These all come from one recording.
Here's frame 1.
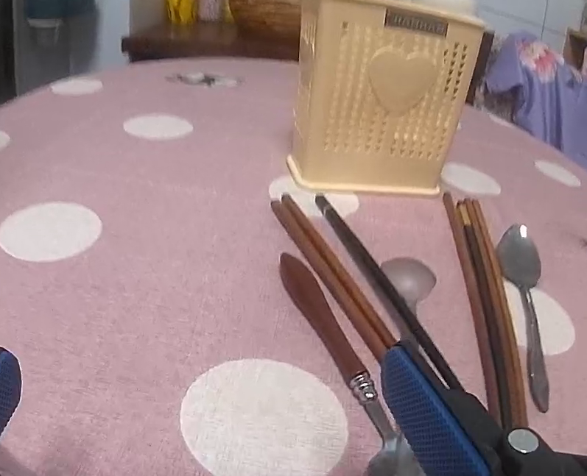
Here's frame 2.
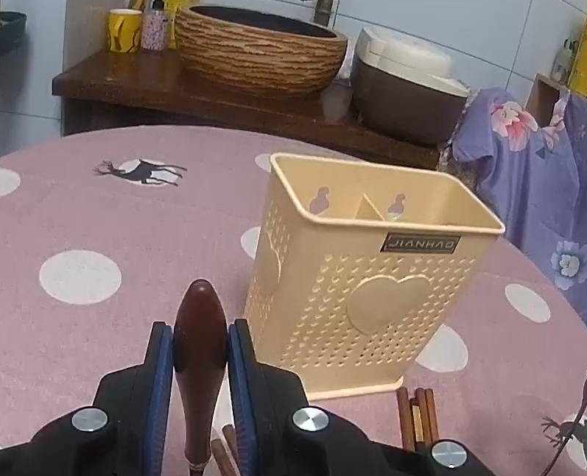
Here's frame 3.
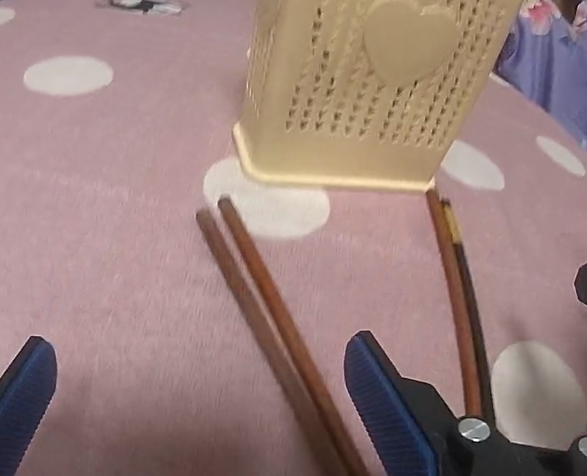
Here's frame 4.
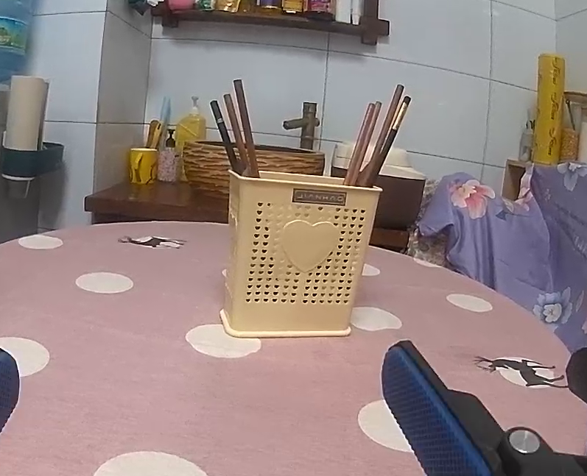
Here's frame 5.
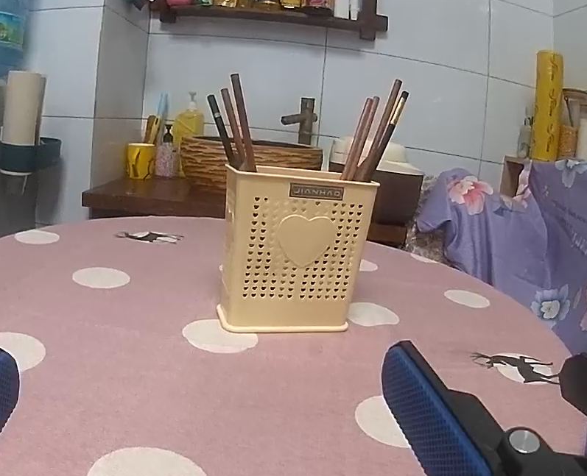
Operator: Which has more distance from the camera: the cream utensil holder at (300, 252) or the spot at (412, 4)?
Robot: The spot at (412, 4)
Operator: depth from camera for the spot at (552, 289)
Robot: 107.4 centimetres
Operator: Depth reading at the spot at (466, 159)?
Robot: 150.3 centimetres
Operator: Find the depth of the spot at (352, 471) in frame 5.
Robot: 25.9 centimetres
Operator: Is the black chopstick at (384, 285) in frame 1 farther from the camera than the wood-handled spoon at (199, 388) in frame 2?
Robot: Yes
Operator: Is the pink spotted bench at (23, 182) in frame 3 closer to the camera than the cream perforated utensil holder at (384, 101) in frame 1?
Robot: Yes
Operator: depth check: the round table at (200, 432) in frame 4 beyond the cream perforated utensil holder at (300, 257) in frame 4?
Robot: No
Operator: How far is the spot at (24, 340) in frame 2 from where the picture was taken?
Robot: 27.6 centimetres
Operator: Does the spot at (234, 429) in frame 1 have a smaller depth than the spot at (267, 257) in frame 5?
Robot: Yes
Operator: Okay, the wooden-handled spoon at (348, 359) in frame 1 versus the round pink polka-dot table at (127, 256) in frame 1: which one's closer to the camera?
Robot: The wooden-handled spoon
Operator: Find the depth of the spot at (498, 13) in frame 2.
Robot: 115.2 centimetres
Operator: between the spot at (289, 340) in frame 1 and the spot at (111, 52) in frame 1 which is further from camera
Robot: The spot at (111, 52) in frame 1
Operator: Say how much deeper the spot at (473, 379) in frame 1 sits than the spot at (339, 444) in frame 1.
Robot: 4.1 centimetres
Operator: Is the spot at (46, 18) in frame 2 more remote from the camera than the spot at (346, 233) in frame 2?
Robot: Yes
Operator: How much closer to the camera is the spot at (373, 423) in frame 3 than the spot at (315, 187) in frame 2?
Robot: 18.4 centimetres
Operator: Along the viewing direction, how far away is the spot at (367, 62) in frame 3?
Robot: 21.3 centimetres
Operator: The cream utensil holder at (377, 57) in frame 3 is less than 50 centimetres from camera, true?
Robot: Yes
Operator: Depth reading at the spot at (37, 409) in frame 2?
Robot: 23.7 centimetres
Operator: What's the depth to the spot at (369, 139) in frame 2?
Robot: 85.8 centimetres
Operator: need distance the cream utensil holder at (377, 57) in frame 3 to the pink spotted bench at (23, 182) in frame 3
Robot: 19.4 centimetres
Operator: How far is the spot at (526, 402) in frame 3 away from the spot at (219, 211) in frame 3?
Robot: 18.6 centimetres
